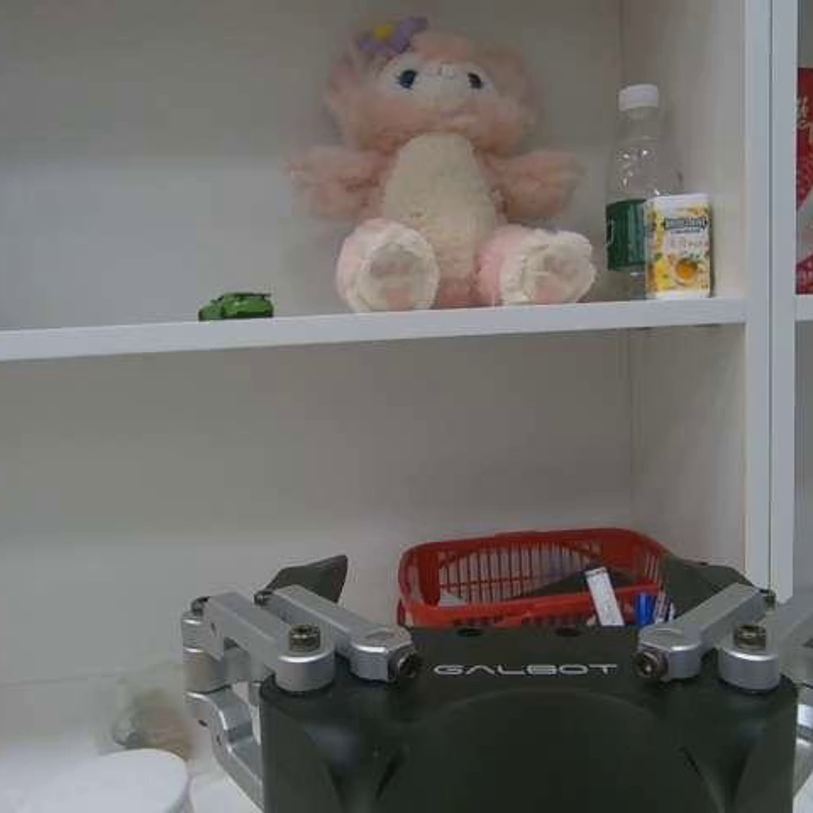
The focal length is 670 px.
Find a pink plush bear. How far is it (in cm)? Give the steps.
Pixel: (431, 109)
Edge pixels: (300, 189), (555, 151)
Apparent size = √((555 - 300)² + (189 - 151)²) = 258 px
Actual size ≈ 22.3 cm
Depth = focal length · actual size / apparent size = 670 · 22.3 / 258 = 57.9 cm
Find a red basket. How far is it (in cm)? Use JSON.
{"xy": [485, 575], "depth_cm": 71.1}
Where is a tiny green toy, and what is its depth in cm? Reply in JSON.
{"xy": [232, 305], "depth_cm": 50.4}
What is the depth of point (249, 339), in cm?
43.7
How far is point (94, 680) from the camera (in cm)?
67.8
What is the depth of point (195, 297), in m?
0.66
